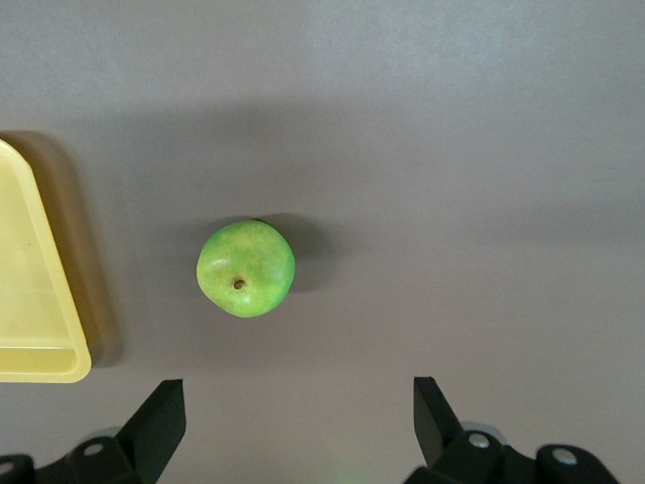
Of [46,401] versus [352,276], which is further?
[46,401]

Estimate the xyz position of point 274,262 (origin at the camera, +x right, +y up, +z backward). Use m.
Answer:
(-0.040, -0.015, -0.312)

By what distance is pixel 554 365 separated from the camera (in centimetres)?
40.6

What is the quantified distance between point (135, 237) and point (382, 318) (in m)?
0.26

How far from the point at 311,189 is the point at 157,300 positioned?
0.20 meters

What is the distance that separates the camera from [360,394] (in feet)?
1.44

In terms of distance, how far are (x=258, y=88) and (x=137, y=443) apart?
27.4 centimetres

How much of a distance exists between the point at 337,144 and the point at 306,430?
0.34 metres

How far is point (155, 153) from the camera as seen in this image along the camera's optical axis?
0.34 m

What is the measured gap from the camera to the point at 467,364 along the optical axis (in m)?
0.41

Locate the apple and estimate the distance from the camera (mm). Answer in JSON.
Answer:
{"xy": [246, 268], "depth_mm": 305}

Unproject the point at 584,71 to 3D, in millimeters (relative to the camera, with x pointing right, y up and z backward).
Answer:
(199, 132, -296)

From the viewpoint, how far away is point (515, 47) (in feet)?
0.96

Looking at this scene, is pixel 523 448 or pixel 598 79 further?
pixel 523 448

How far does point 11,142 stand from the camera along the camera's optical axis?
13.64 inches

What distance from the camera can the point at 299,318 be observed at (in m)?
0.40

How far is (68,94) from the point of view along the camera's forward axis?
327 millimetres

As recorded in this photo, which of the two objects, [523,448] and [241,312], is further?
[523,448]
